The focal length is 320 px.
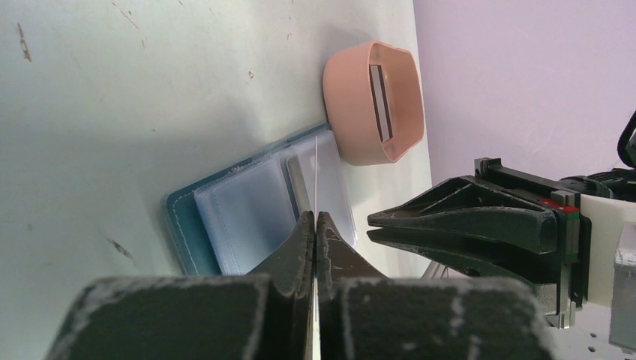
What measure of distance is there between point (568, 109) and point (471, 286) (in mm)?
718

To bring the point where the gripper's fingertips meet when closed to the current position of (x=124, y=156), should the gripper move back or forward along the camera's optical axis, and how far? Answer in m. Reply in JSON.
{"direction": "back", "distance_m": 0.030}

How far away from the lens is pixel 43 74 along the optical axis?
100 mm

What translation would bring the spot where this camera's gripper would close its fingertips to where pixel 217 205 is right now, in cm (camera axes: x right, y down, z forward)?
(-4.4, -0.7, -0.6)

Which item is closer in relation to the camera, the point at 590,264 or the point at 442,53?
the point at 590,264

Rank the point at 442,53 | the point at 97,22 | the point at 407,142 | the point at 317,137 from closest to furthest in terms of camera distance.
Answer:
the point at 97,22 → the point at 317,137 → the point at 407,142 → the point at 442,53

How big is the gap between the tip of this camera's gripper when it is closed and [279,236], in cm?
3.9

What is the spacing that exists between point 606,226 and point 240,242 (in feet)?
0.585

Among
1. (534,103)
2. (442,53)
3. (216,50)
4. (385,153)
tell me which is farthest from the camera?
(442,53)

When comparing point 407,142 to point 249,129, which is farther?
point 407,142

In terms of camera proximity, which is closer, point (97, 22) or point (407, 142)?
point (97, 22)

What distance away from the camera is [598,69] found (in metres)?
0.558

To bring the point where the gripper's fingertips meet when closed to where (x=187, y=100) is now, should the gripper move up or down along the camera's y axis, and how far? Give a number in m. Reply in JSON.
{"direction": "up", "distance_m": 0.055}

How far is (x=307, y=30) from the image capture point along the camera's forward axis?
25.0 cm

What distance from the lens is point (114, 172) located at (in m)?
0.116

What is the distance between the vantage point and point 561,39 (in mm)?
577

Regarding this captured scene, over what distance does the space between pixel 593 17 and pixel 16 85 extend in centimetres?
77.1

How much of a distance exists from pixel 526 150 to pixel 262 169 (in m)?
0.624

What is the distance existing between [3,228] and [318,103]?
202 millimetres

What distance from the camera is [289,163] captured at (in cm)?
19.7

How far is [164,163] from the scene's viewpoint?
5.27 inches

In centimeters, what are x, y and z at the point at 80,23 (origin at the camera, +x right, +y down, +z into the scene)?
(-8.2, -5.4, 11.0)

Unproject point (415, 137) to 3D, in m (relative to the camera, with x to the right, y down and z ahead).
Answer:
(0.112, -0.051, 0.376)

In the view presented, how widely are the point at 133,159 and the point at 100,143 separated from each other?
0.042 feet

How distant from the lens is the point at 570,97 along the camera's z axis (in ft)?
1.903

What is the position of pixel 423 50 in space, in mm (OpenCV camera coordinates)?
(222, -280, 687)

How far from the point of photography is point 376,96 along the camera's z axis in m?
0.357
